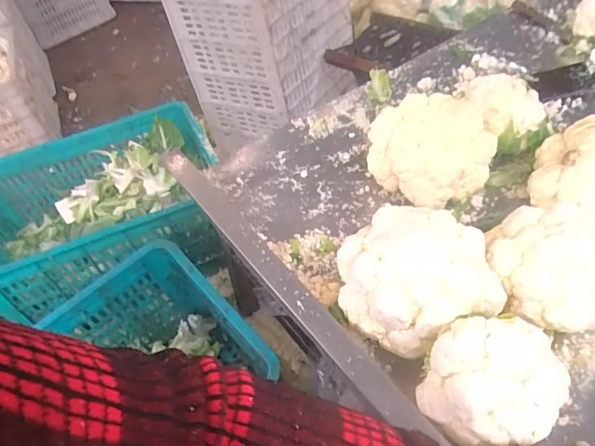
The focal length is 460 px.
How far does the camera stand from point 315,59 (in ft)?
3.669

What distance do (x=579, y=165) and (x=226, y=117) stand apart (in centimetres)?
86.2

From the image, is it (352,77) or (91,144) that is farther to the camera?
(352,77)

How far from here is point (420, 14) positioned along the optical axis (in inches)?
49.40

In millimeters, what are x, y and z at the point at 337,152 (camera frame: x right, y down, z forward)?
(70, -117, 790)

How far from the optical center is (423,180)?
0.648m

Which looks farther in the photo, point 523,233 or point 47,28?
point 47,28

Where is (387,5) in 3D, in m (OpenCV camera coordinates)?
(0.251, -0.598, 1.321)

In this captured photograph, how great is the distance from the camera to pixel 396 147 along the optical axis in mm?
666

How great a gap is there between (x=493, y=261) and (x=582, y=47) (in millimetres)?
625

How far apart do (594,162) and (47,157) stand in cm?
105.3

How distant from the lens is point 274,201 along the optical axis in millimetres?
729

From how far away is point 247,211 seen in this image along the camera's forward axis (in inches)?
28.05

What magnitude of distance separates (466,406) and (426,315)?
102 millimetres

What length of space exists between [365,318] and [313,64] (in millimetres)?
774

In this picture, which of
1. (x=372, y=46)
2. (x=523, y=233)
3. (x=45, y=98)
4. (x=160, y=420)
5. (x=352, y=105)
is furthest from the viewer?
(x=45, y=98)

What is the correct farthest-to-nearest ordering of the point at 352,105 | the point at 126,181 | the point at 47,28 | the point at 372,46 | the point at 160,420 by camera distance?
1. the point at 47,28
2. the point at 372,46
3. the point at 126,181
4. the point at 352,105
5. the point at 160,420

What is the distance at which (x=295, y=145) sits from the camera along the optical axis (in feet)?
2.681

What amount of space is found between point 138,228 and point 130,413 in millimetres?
673

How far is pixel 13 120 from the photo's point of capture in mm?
1304

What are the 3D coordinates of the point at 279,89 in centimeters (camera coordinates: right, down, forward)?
(-3.7, -29.3, 104.9)

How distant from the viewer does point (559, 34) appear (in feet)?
3.068
